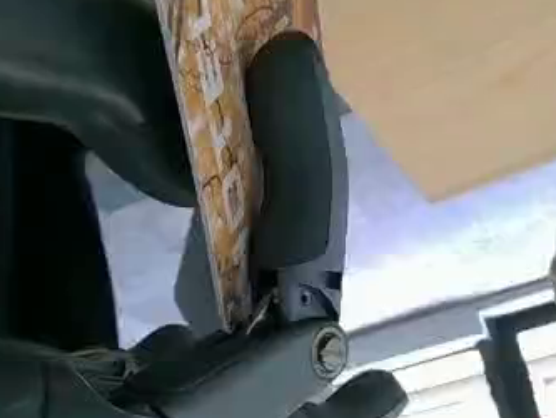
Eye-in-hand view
- If I'm looking through this camera, how far away is the surface at <521, 126>, in meters? Leave out the unit.
= 0.51
- Which is farther out, the surface at <416, 351> or the surface at <473, 50>?
= surface at <416, 351>
- Which is farther away in this picture, the surface at <505, 224> or the surface at <546, 360>?
= surface at <546, 360>
- Which is closer to the camera if you compare the surface at <431, 246> and the surface at <438, 308>?
= surface at <431, 246>
- Find the distance between the surface at <521, 126> and the surface at <505, 224>. Answer in meters. Leave out the unit.
= 2.12
